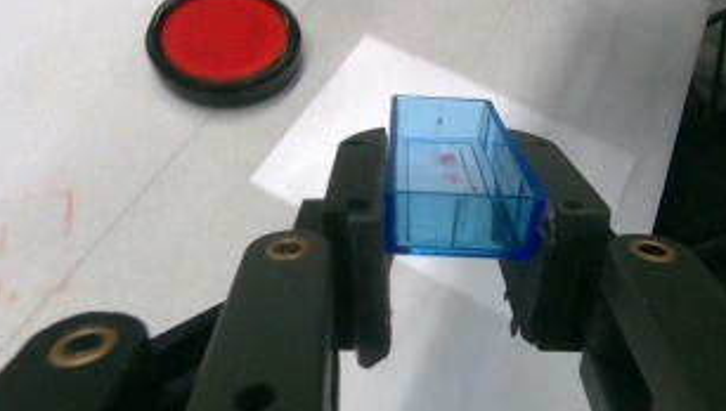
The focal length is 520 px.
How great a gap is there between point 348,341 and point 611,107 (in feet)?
0.73

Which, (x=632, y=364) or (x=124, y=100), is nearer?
(x=632, y=364)

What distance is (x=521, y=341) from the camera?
0.636 feet

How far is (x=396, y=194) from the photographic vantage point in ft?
0.28

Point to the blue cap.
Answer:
(450, 178)

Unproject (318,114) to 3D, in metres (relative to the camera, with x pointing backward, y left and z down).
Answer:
(-0.241, 0.020, -0.042)

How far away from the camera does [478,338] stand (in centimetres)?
19.4

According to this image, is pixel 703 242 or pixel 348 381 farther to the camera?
pixel 703 242

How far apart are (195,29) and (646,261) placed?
0.746ft

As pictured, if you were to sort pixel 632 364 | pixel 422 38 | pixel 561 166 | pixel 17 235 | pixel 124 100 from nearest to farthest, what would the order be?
pixel 632 364 → pixel 561 166 → pixel 17 235 → pixel 124 100 → pixel 422 38

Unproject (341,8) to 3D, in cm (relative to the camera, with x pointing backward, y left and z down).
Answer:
(-27.6, 1.1, -10.4)

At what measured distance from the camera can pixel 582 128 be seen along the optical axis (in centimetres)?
24.7

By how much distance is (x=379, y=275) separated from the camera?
0.281 ft

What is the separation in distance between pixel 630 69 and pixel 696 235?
10.1cm

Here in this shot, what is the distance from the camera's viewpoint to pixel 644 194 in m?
0.23

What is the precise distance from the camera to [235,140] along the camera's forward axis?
0.23 meters

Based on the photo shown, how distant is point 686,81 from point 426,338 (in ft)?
0.68

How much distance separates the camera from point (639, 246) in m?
0.08
